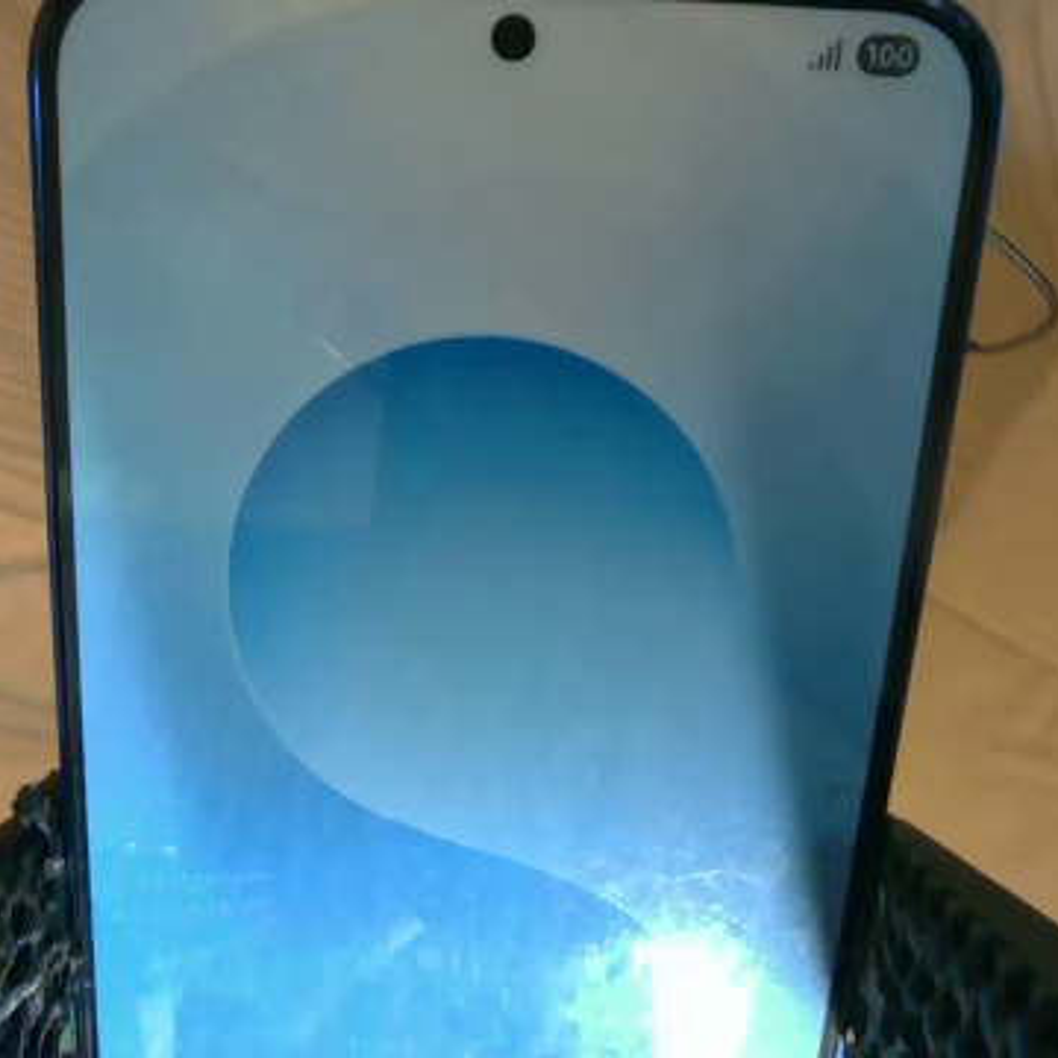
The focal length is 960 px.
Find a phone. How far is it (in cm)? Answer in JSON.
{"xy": [506, 265], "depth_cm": 7.1}
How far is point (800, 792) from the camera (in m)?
0.082
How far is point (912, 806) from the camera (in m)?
0.844
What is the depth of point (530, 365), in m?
0.073
